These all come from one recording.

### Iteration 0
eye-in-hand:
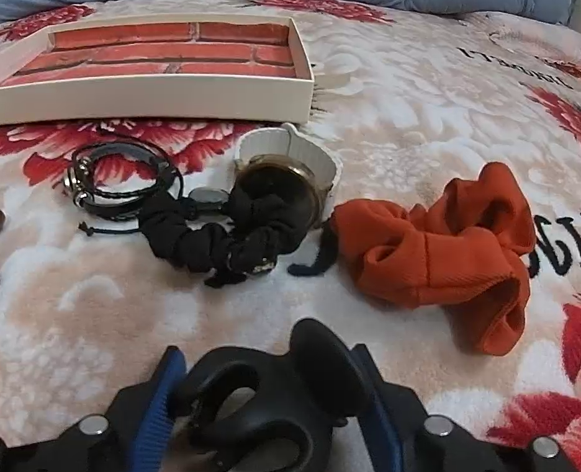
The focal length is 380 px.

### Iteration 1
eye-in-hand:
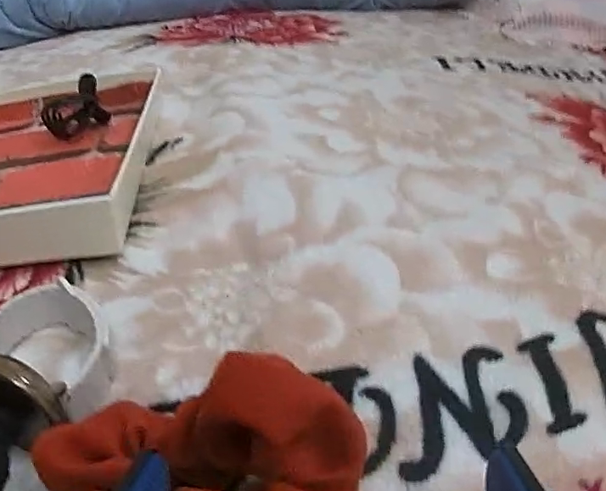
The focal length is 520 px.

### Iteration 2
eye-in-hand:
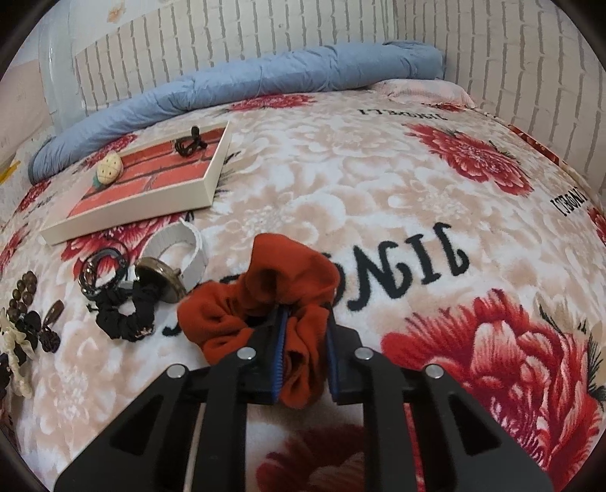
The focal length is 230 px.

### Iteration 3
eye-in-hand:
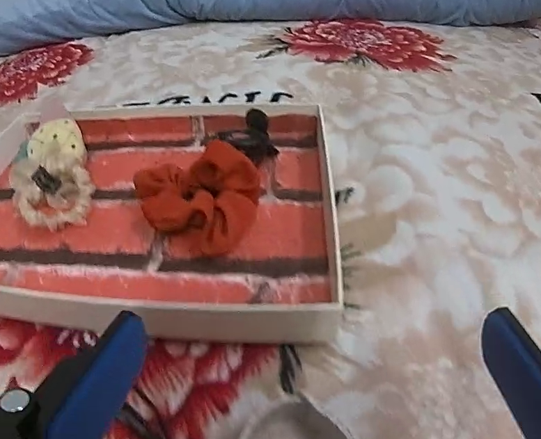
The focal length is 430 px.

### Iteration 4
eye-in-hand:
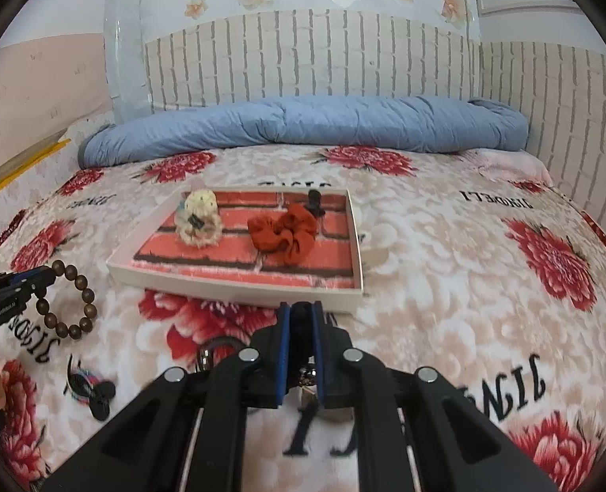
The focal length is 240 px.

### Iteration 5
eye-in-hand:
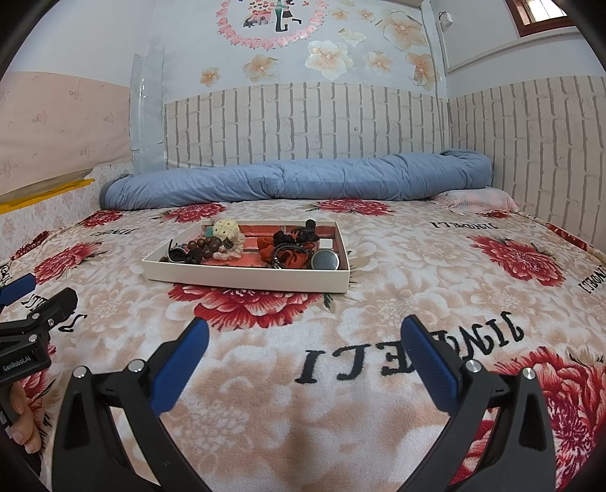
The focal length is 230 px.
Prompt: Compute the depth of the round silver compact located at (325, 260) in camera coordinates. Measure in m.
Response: I'd estimate 0.343 metres.

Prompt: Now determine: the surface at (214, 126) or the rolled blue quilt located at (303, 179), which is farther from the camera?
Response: The surface at (214, 126) sits farther back.

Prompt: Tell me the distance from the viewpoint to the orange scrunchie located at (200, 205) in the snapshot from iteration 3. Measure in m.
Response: About 0.282 metres from the camera.

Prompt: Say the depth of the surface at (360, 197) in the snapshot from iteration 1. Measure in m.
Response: That's 0.300 metres.

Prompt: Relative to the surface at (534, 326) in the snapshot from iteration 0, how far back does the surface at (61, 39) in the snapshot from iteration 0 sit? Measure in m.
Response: About 0.245 metres further away.

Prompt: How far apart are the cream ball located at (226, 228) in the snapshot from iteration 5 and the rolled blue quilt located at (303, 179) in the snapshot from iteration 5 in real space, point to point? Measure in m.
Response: That's roughly 0.526 metres.

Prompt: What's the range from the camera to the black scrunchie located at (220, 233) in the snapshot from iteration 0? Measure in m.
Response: The black scrunchie located at (220, 233) in the snapshot from iteration 0 sits about 0.152 metres away.

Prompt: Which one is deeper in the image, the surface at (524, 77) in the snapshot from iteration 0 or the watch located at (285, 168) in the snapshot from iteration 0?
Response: The surface at (524, 77) in the snapshot from iteration 0, I'd say.

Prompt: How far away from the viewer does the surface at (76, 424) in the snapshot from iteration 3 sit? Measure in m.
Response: It's 0.076 metres away.

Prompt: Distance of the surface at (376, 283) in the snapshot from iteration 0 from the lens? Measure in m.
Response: That's 0.139 metres.

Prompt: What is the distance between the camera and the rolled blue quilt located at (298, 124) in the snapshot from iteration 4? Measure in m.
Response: That's 0.734 metres.

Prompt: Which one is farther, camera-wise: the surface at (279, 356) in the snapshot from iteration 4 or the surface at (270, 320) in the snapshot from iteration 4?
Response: The surface at (270, 320) in the snapshot from iteration 4 is the farther one.

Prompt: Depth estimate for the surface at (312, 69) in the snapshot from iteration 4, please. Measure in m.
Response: That's 0.951 metres.

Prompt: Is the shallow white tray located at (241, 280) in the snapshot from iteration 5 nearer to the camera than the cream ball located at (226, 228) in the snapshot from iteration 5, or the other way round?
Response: the shallow white tray

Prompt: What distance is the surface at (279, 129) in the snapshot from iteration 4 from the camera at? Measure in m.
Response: Somewhere near 0.743 metres.

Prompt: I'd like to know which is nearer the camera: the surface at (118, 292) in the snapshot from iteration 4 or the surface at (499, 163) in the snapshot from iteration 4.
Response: It's the surface at (118, 292) in the snapshot from iteration 4.

